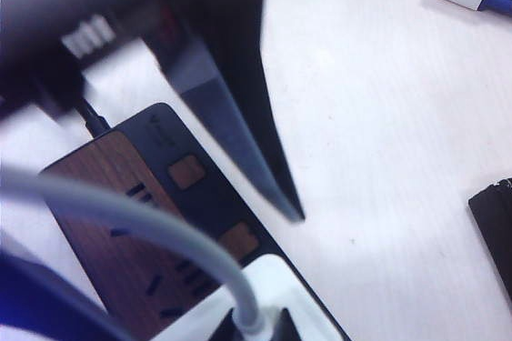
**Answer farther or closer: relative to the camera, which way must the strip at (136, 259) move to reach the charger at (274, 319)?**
closer

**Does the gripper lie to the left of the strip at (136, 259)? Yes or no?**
no

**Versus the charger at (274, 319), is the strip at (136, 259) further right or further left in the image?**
left

